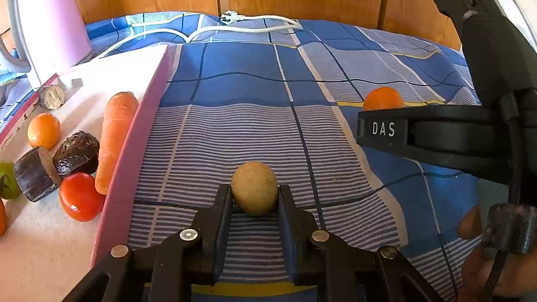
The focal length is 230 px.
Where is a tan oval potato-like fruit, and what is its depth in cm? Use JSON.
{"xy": [254, 187], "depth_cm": 10.9}
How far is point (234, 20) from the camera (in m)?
0.433
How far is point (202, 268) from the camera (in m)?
0.065
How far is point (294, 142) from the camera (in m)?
0.167
